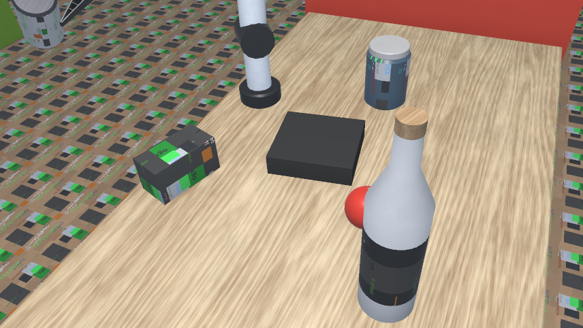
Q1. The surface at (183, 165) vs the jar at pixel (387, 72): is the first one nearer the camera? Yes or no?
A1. yes

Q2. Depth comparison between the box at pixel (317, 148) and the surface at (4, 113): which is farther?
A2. the surface at (4, 113)

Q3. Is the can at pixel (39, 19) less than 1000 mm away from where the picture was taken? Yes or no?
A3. yes

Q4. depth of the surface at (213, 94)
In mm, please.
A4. ~2336 mm

